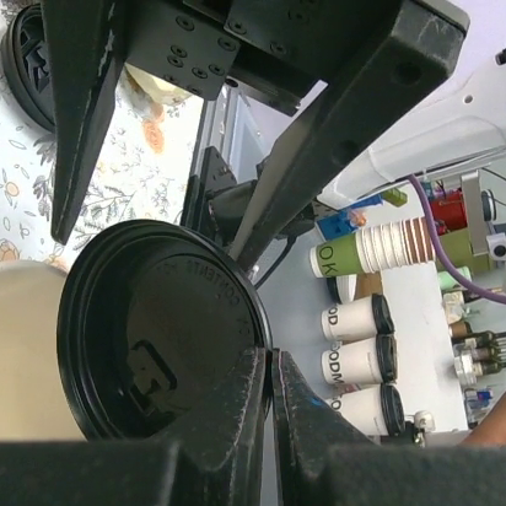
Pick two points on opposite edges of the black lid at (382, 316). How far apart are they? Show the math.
Actual size ≈ 7.4 cm
Opposite edges: (377, 294), (386, 333)
Apparent size = √((386 − 377)² + (333 − 294)²) = 40 px
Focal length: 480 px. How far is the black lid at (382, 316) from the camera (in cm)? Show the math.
Distance from the camera = focal length × actual size / apparent size = 480 × 7.4 / 40 = 88.8 cm
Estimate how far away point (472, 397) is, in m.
2.334
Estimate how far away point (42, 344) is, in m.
0.207
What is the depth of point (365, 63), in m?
0.131
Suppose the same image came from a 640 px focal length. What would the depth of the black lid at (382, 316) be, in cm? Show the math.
Distance from the camera = focal length × actual size / apparent size = 640 × 7.4 / 40 = 118.4 cm
